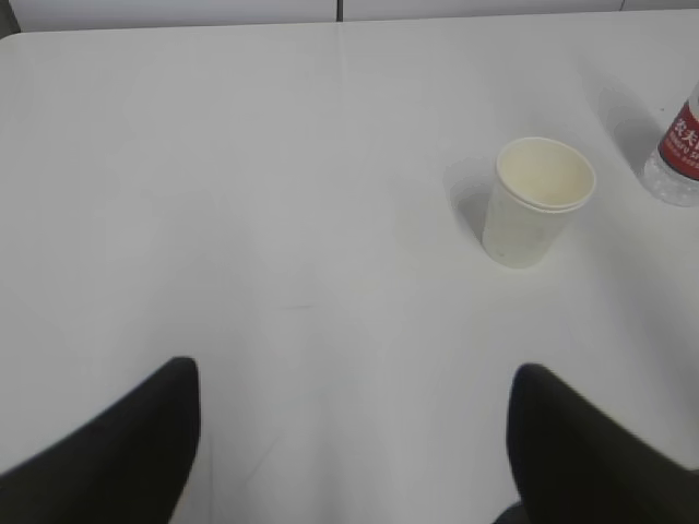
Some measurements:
the cup measured length: 9.8 centimetres
width across the cup: 5.9 centimetres
3D distance between the cup located at x=544, y=182 and the bottle located at x=671, y=171: 14.6 centimetres
